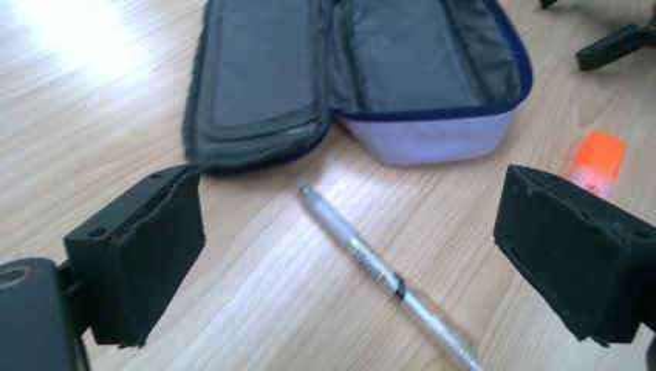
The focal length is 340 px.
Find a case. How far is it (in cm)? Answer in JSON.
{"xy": [410, 68], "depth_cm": 27.3}
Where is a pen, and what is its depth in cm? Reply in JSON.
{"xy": [443, 331], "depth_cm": 17.3}
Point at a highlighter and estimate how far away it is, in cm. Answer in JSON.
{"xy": [597, 163], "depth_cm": 22.2}
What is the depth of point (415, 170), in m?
0.231
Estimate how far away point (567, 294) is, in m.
0.072
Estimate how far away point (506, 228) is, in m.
0.092
